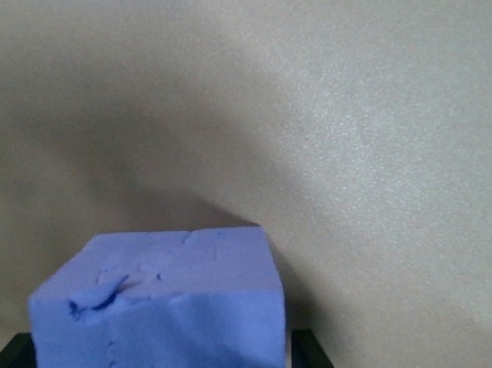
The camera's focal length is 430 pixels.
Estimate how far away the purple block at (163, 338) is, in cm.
10.2
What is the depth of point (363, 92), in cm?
14.2
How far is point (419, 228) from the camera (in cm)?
14.7
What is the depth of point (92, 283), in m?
0.107
